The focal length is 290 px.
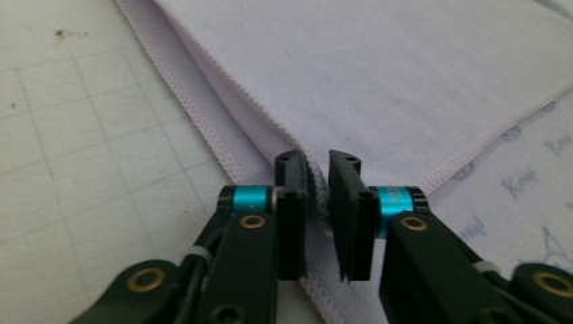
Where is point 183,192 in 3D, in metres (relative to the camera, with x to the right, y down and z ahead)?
(-0.037, 0.011, 0.106)

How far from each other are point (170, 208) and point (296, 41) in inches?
4.53

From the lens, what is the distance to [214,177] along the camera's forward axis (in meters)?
0.111

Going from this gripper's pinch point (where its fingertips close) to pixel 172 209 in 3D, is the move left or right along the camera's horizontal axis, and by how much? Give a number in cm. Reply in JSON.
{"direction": "left", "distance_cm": 4.9}

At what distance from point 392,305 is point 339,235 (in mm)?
22

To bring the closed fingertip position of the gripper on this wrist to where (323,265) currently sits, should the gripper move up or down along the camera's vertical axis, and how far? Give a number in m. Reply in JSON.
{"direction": "down", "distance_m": 0.024}

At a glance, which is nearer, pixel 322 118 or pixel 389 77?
pixel 322 118

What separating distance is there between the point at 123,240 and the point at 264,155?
0.053 m

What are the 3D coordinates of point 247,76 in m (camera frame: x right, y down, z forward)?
(-0.018, -0.039, 0.134)

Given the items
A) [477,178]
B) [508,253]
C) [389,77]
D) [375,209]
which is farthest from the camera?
[389,77]

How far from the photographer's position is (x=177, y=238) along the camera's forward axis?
0.097 m

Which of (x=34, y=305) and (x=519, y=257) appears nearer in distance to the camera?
(x=34, y=305)

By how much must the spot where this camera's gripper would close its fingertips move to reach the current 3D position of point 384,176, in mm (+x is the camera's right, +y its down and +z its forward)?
(30, -2, 5)

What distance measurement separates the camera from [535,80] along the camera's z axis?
0.208m

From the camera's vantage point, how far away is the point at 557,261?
0.417ft

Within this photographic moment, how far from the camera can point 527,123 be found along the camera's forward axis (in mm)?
181

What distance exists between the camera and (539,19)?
0.867 ft

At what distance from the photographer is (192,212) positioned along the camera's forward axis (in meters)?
0.103

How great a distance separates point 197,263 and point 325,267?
44 millimetres

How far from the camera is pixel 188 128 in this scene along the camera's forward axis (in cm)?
12.1

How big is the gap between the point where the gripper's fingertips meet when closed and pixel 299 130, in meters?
0.022

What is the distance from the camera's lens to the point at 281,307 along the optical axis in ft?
0.304

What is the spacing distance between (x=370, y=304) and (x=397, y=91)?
0.118m

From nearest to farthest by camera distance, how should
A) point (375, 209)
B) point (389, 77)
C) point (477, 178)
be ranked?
point (375, 209) < point (477, 178) < point (389, 77)

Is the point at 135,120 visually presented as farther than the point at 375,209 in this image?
Yes

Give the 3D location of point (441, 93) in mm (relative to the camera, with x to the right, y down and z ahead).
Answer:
(91, -40, 172)

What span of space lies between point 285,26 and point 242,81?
66mm
